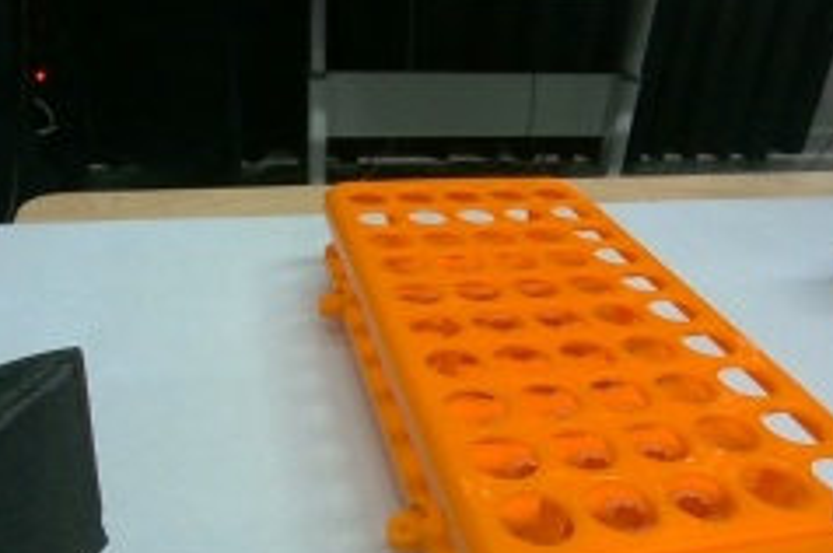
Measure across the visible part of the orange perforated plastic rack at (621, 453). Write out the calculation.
Physical span ≈ 12.7 cm
Edges: (394, 454), (766, 357)
Span in the image = √((766 - 394)² + (454 - 357)²) = 384 px
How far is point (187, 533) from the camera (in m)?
0.236
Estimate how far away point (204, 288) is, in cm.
36.7
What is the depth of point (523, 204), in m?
0.355
